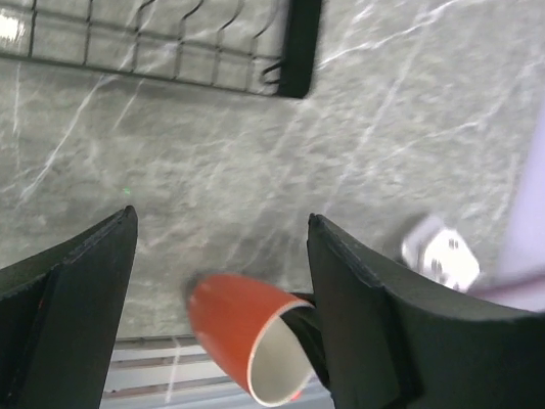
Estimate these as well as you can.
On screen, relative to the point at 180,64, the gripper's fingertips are lower.
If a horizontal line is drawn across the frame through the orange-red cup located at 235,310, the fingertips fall above it.
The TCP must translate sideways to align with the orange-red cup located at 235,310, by 0.004 m right.
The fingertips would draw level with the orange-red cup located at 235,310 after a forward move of 0.037 m.
